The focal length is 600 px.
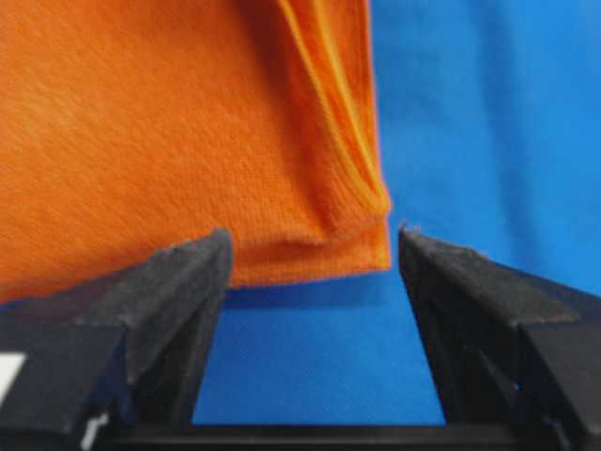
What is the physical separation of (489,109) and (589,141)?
0.040 meters

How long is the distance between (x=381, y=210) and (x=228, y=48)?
89 millimetres

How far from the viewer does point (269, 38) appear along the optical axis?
0.228 meters

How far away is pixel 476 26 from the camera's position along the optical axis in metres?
0.245

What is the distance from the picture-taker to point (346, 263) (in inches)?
8.29

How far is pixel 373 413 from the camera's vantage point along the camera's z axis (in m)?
0.207

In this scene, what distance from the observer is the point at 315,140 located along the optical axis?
0.698 ft

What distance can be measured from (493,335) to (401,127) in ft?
0.493

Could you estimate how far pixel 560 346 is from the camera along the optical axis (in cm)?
7.8

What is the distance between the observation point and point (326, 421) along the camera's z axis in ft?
0.680

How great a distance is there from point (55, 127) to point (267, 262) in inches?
3.76

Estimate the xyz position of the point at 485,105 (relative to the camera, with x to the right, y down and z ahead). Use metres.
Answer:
(0.077, -0.046, 0.236)

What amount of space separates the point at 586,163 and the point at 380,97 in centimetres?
8.3

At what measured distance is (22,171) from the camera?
0.719 ft

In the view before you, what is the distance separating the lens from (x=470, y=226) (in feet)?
0.732

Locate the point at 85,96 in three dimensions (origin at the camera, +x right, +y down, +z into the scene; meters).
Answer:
(-0.079, -0.048, 0.230)

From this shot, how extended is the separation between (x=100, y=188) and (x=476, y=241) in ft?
0.457

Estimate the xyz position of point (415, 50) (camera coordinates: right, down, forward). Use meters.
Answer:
(0.051, -0.069, 0.242)
